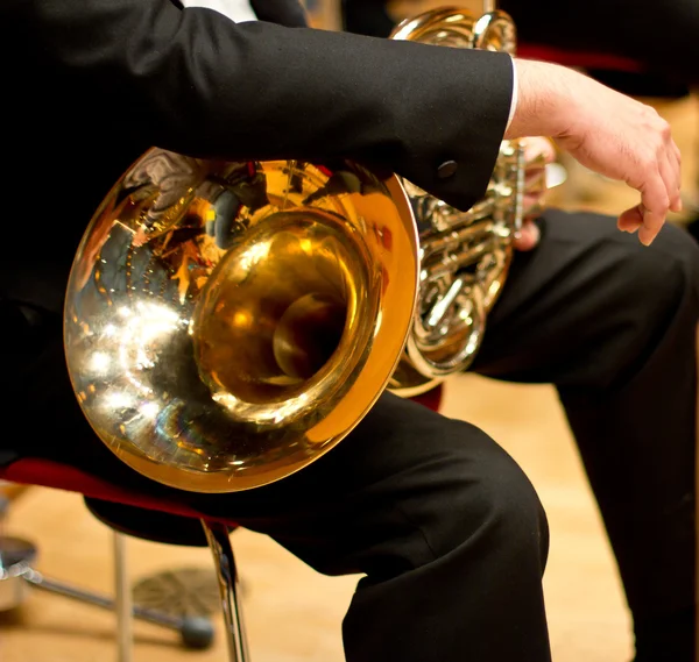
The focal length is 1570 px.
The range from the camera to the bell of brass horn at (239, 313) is 1.27 meters.
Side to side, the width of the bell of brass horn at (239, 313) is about 0.30 meters.
